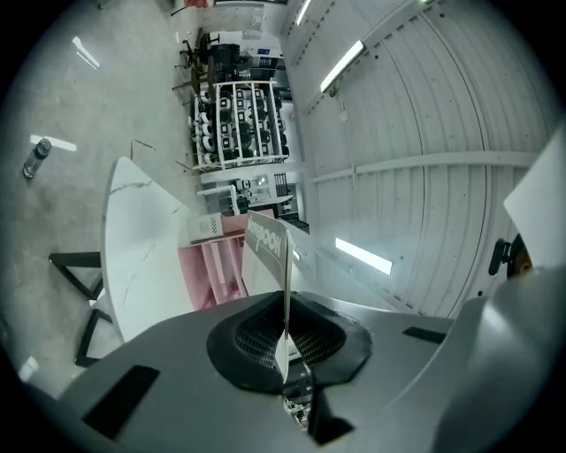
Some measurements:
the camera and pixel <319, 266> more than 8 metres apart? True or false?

False.

